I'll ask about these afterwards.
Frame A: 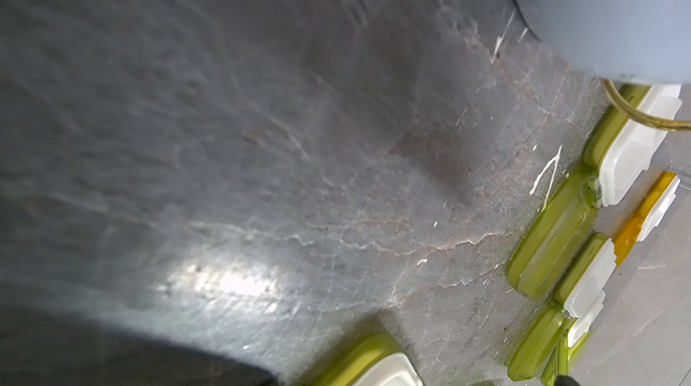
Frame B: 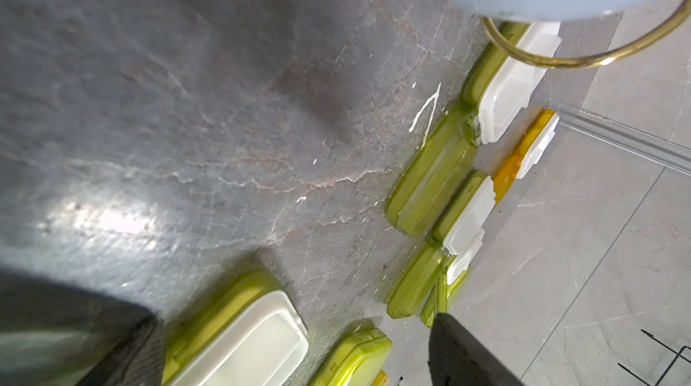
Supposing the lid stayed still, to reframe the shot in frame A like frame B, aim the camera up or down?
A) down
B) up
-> A
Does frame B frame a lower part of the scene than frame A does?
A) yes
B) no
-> A
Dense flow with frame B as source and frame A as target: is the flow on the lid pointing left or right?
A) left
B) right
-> B
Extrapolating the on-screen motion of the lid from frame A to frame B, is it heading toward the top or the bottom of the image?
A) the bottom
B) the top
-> B
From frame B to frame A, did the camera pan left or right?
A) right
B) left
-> B
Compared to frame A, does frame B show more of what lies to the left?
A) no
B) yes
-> A
